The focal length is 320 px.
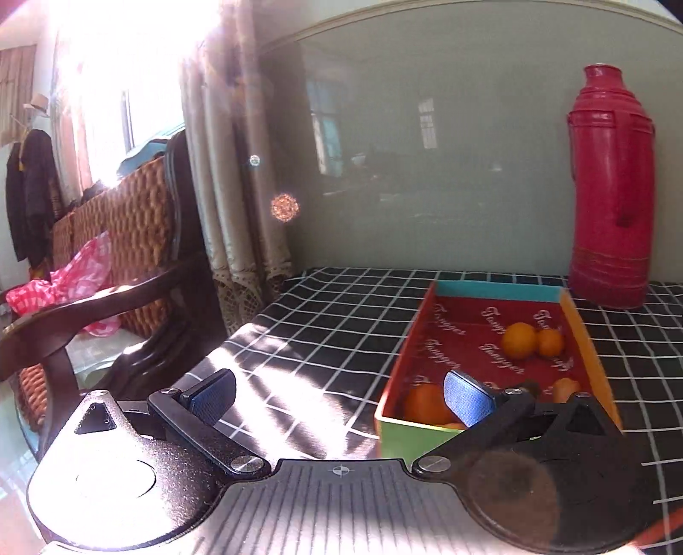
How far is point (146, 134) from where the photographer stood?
38.97 inches

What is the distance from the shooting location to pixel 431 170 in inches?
21.17

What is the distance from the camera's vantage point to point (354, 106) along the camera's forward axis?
54.9 cm

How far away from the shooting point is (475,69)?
0.424 meters

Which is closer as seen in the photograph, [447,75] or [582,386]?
[582,386]

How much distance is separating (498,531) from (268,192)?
0.653m

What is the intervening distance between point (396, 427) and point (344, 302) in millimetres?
325

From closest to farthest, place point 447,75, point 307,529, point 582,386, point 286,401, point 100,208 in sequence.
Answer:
point 307,529 → point 582,386 → point 286,401 → point 447,75 → point 100,208

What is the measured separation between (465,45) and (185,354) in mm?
880

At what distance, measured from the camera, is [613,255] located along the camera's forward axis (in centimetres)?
32.5

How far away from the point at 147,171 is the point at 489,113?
81.5cm

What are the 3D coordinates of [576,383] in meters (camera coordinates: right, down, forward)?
(0.201, 0.075, 0.211)

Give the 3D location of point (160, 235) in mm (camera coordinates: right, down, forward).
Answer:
(-445, -148, 687)

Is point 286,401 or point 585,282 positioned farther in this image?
point 585,282

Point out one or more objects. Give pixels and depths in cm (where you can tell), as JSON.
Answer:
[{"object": "checked tablecloth", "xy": [333, 324], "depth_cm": 43.8}, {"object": "wicker chair", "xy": [115, 239], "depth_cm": 82.3}, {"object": "colourful cardboard box", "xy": [573, 324], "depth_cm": 26.0}, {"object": "tall red thermos", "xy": [612, 191]}, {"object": "small dark fruit", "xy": [529, 386]}]

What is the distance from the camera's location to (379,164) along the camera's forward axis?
1.893 feet

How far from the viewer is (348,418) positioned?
26.8 cm

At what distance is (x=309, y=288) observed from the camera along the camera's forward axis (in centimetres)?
57.0
